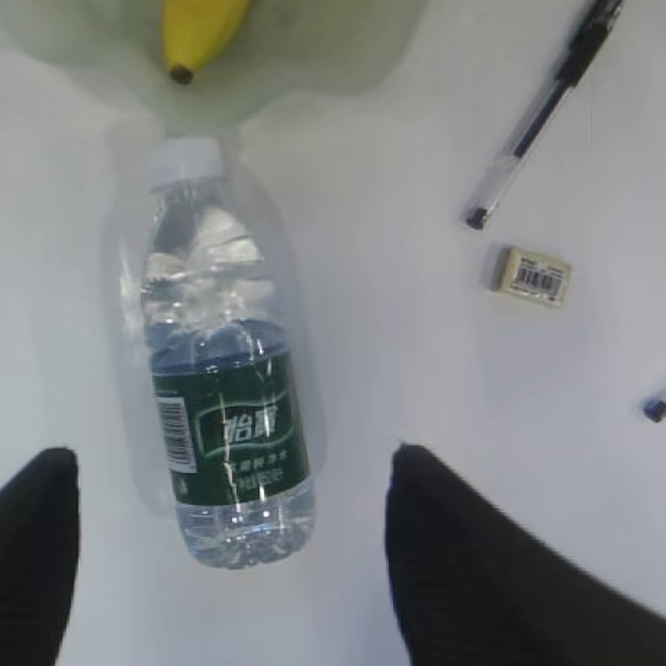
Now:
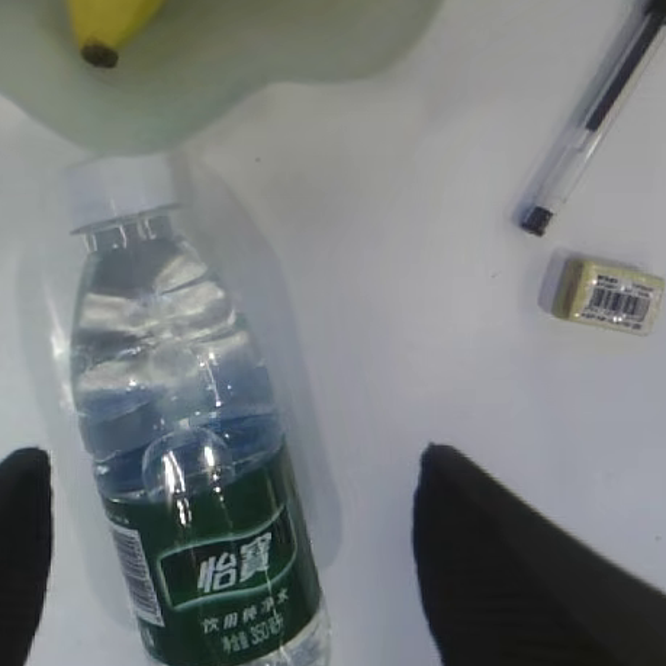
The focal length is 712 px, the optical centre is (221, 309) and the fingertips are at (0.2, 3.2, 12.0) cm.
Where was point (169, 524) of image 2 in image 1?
[208, 390]
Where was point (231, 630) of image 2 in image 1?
[245, 473]
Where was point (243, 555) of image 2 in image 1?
[257, 417]
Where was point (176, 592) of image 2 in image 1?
[208, 443]
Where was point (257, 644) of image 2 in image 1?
[263, 486]
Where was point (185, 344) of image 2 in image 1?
[223, 274]
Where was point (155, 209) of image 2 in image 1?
[209, 178]
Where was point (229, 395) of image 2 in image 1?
[253, 309]
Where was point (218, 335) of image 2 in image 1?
[246, 271]
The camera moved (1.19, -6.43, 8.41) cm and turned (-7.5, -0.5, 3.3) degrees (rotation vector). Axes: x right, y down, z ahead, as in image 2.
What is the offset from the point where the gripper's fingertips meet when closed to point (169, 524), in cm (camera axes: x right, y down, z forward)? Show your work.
In image 1: (208, 390)
Lens distortion: small
Corrected for the turn = (208, 390) rotated by (7.5, 0.5, -3.3) degrees = (216, 297)
Parallax in y = 297 - 524 = -227 px
Pixels from centre = 297 - 309 = -12 px
Depth = (focal length * move down - pixels from centre * move ahead) / parallax = (712 * (-6.43) - (-12) * 8.41) / (-227) = (-4578.16 - (-100.92)) / (-227) = -4477.24 / (-227) = 19.7 cm
Right of the camera = (x - centre x) * depth / focal length = (169 - 221) * 19.7 / 712 = -1.4 cm
Down from the camera = (y - centre y) * depth / focal length = (524 - 309) * 19.7 / 712 = 5.9 cm
From the fingertips = (right, down, depth) - fingertips = (-1.4, 5.9, 19.7) - (0.2, 3.2, 12.0) = (-1.6, 2.7, 7.7) cm
Would the fingertips close on that exact spot? no
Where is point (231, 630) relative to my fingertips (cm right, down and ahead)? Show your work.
In image 1: (245, 473)
Lens distortion: small
Corrected for the turn = (245, 473) rotated by (7.5, 0.5, -3.3) degrees = (257, 376)
Parallax in y = 376 - 630 = -254 px
Pixels from centre = 376 - 309 = 67 px
Depth = (focal length * move down - pixels from centre * move ahead) / parallax = (712 * (-6.43) - 67 * 8.41) / (-254) = (-4578.16 - 563.47) / (-254) = -5141.63 / (-254) = 20.2 cm
Right of the camera = (x - centre x) * depth / focal length = (231 - 221) * 20.2 / 712 = 0.3 cm
Down from the camera = (y - centre y) * depth / focal length = (630 - 309) * 20.2 / 712 = 9.1 cm
From the fingertips = (right, down, depth) - fingertips = (0.3, 9.1, 20.2) - (0.2, 3.2, 12.0) = (0.1, 5.9, 8.2) cm
Would the fingertips close on that exact spot? no
